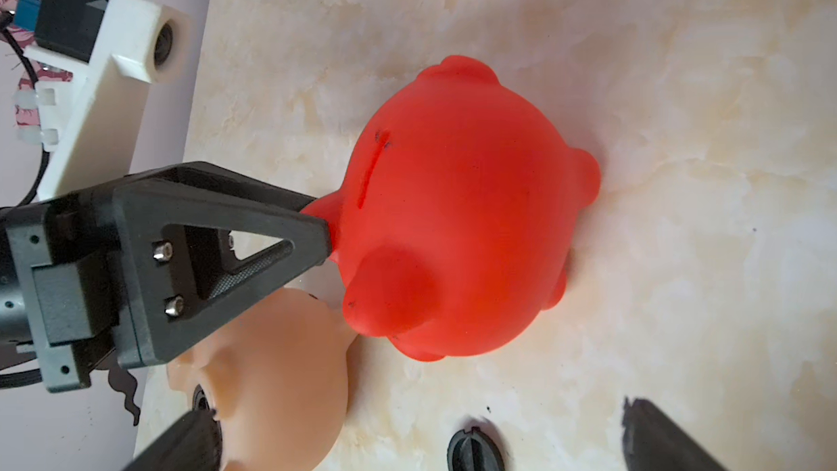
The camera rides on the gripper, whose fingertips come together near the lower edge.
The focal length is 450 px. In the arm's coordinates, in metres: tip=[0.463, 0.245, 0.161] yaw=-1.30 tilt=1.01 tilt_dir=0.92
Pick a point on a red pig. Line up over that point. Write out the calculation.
Red pig: at (455, 207)
Spot straight below the gripper: (655, 372)
Gap right in the image ≈ -0.027 m
Gap up in the image ≈ 0.055 m
Image right, in the arm's axes = (cos(yaw), sin(yaw)) = (cos(-1.30), sin(-1.30)) = (0.267, -0.964)
Image up, in the arm's axes = (-sin(yaw), cos(yaw)) = (0.964, 0.267)
Move = gap right · image right + gap up · image up = -0.027 · (0.267, -0.964) + 0.055 · (0.964, 0.267) = (0.046, 0.041) m
Target = tip + move = (0.463, 0.245) + (0.046, 0.041) = (0.509, 0.286) m
Length of the move = √(0.046² + 0.041²) = 0.062 m
Lined up before moving (within 0.02 m)? 0.062 ≥ 0.02, so no
